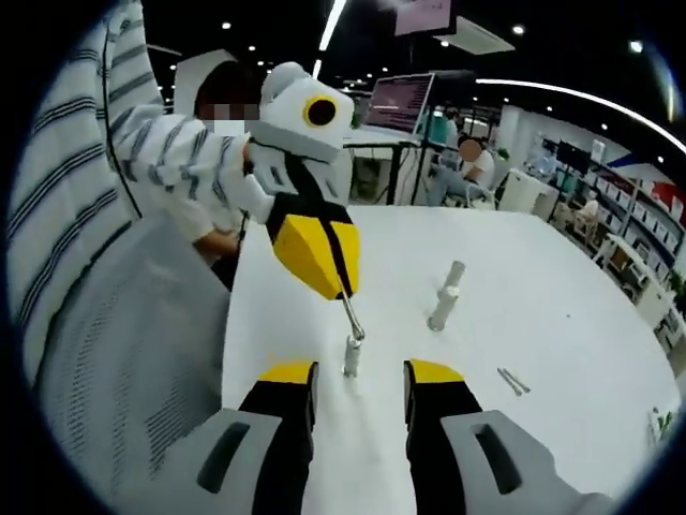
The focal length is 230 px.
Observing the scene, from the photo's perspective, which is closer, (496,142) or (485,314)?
(485,314)

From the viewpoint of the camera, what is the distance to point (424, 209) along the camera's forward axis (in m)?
0.624

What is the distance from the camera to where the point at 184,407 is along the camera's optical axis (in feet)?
0.494

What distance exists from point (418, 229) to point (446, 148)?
1.469 metres

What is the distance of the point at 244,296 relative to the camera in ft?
0.982

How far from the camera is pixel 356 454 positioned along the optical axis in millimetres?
151

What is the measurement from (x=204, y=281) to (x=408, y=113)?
69.5 centimetres

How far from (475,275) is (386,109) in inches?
25.84

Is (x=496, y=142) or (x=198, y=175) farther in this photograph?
(x=496, y=142)

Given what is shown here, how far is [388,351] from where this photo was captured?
25.1 centimetres

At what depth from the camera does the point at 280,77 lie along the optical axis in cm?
13.3

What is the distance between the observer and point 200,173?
21.3 cm

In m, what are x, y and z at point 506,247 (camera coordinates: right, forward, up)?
(0.398, 0.497, 0.040)

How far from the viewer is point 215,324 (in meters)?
0.256

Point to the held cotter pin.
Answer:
(351, 317)

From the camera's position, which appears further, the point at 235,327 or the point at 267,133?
the point at 235,327

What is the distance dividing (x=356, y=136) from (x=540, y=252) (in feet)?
2.158

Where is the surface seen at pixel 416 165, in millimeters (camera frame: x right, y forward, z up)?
(575, 1902, 886)
